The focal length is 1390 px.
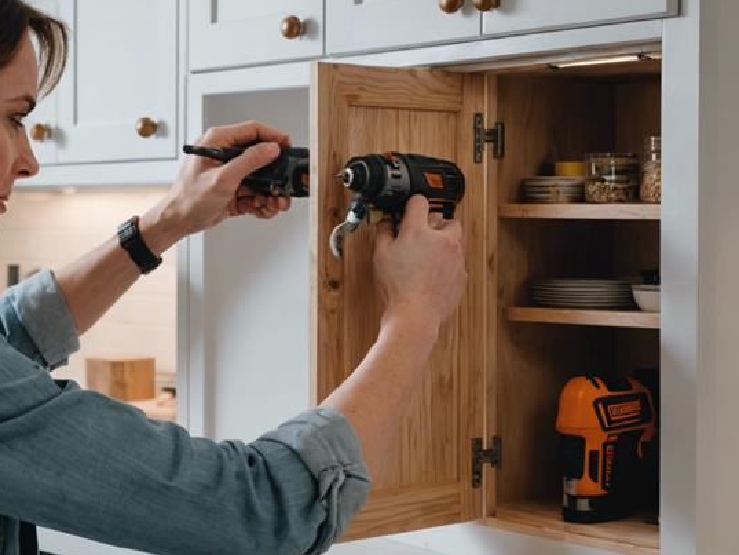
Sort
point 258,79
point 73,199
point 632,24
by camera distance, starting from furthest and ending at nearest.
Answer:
1. point 73,199
2. point 258,79
3. point 632,24

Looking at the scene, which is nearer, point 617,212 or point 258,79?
point 617,212

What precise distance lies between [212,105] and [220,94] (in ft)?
0.11

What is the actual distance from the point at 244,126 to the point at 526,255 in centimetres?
52

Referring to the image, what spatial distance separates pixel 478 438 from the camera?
6.69 ft

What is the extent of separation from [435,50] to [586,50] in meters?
0.25

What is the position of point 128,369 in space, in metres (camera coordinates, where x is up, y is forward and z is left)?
(-0.22, 3.30, 0.58)

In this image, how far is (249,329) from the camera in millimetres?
2419

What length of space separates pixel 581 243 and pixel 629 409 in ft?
1.17

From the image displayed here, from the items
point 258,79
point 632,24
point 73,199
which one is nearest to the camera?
point 632,24

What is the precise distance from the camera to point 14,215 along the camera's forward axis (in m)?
3.71

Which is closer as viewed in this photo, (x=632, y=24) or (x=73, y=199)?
(x=632, y=24)

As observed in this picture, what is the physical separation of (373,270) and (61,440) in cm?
63

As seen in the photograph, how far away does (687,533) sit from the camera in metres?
1.81

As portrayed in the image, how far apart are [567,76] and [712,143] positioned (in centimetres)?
47

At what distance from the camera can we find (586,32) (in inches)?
73.2

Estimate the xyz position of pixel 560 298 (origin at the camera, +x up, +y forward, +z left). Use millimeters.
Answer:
(-31, 2072, -284)

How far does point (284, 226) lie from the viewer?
243 centimetres

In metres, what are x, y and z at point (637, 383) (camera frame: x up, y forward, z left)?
(-0.16, 2.11, -0.40)

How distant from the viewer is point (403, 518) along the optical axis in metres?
1.90

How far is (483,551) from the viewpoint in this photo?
6.74ft

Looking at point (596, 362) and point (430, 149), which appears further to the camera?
point (596, 362)

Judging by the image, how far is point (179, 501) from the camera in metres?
1.29
